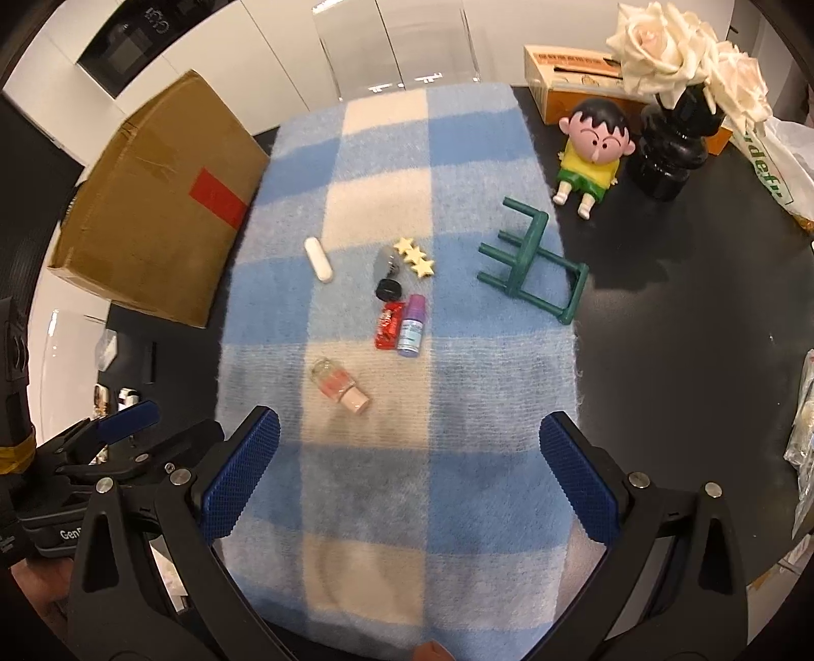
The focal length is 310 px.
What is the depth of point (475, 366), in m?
0.269
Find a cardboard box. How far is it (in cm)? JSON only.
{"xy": [153, 221], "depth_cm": 25.2}
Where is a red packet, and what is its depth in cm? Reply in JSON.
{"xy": [388, 324], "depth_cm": 28.3}
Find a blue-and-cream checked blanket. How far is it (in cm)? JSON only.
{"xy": [408, 521], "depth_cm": 24.2}
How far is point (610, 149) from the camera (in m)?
0.223
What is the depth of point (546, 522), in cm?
21.5
